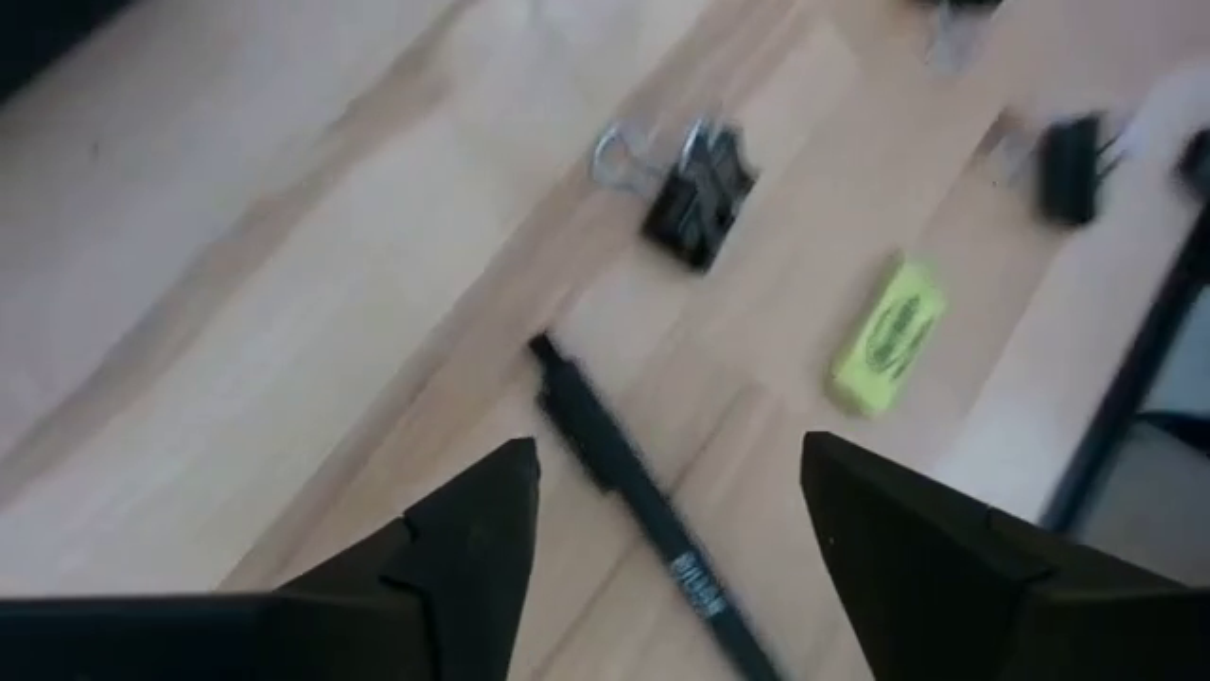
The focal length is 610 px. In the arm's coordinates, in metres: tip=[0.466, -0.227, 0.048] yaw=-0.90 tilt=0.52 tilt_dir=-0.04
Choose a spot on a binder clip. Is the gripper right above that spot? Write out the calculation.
Binder clip: pixel (696, 186)
Spot straight below the gripper: (583, 430)
Gap right in the image: about 0.033 m
Gap up in the image: about 0.066 m
Image right, in the arm's axes = (cos(yaw), sin(yaw)) = (cos(-0.90), sin(-0.90)) = (0.622, -0.783)
Image up, in the arm's axes = (-sin(yaw), cos(yaw)) = (0.783, 0.622)
Move = gap right * image right + gap up * image up = 0.033 * (0.622, -0.783) + 0.066 * (0.783, 0.622) = (0.072, 0.015) m
Goal = tip + move = (0.466, -0.227) + (0.072, 0.015) = (0.538, -0.212) m
Distance to move = sqrt(0.072^2 + 0.015^2) = 0.074 m
Lined up (within 0.02 m)? 0.074 >= 0.02, so no
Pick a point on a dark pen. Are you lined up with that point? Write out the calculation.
Dark pen: pixel (634, 502)
Spot straight below the gripper: (583, 430)
Gap right in the image: about 0.013 m
Gap up in the image: about -0.019 m
Image right, in the arm's axes = (cos(yaw), sin(yaw)) = (cos(-0.90), sin(-0.90)) = (0.622, -0.783)
Image up, in the arm's axes = (-sin(yaw), cos(yaw)) = (0.783, 0.622)
Move = gap right * image right + gap up * image up = 0.013 * (0.622, -0.783) + (-0.019) * (0.783, 0.622) = (-0.007, -0.022) m
Goal = tip + move = (0.466, -0.227) + (-0.007, -0.022) = (0.459, -0.249) m
Distance to move = sqrt((-0.007)^2 + (-0.022)^2) = 0.023 m
Lined up (within 0.02 m)? 0.023 >= 0.02, so no
